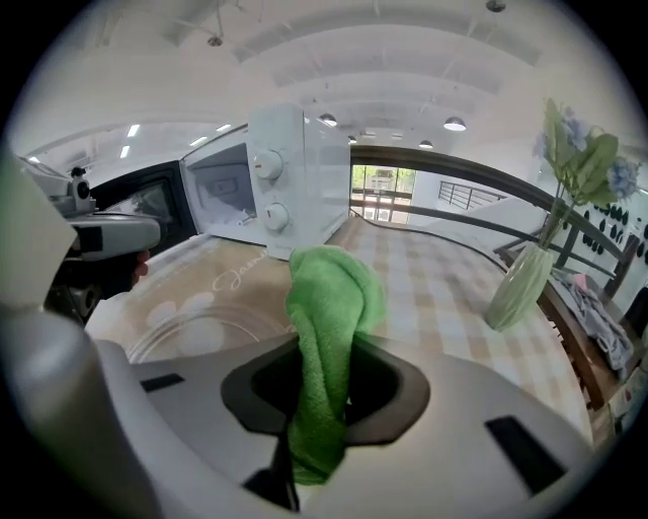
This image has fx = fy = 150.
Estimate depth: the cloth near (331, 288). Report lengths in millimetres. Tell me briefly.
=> 97 mm, roughly.
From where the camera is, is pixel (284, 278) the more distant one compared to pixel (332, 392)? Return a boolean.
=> True
